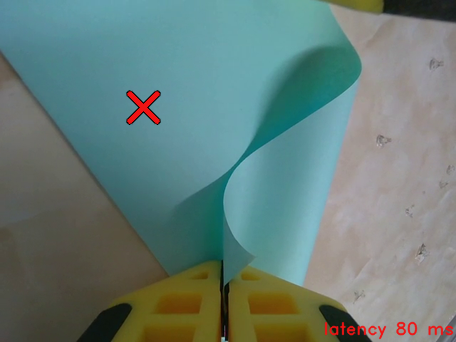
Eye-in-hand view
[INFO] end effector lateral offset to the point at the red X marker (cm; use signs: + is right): -2.2
